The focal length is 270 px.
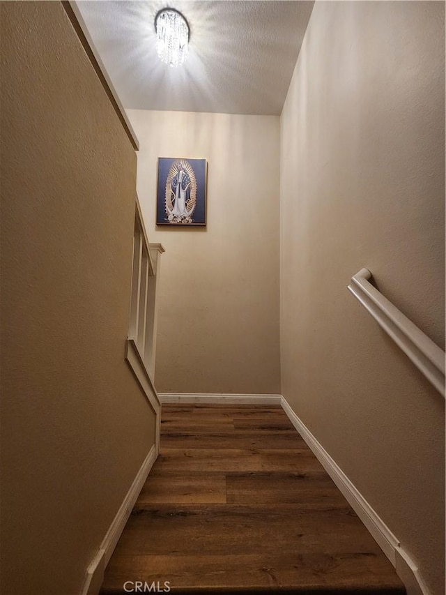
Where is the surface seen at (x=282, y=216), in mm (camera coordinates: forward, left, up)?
(2869, -623, 845)

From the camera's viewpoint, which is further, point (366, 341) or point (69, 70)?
point (366, 341)

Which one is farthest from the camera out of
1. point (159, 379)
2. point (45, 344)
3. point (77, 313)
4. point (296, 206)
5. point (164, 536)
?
point (159, 379)

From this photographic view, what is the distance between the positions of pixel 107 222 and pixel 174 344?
6.54ft

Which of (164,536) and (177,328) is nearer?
(164,536)

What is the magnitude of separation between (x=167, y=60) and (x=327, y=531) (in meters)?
3.17

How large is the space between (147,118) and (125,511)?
3416 millimetres

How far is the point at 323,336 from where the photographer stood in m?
1.71

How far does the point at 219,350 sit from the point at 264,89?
2.64 metres

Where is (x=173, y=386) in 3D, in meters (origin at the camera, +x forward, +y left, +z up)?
(2.80, 0.50, -0.90)

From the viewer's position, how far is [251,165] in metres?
3.01

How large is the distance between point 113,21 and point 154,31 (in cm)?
31

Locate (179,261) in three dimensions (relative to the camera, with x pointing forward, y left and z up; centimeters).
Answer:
(294, 47, 39)

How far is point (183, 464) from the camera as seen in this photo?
63.2 inches

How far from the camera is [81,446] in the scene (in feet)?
2.74

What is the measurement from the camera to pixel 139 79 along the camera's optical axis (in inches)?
103

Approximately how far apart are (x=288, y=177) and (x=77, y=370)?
251 centimetres

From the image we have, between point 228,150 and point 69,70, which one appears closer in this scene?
point 69,70

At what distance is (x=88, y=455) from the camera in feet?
2.87

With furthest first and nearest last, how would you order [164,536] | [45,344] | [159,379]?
[159,379]
[164,536]
[45,344]

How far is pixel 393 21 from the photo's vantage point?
1083mm

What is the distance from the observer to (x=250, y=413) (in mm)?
2490

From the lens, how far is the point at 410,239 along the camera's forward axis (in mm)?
968
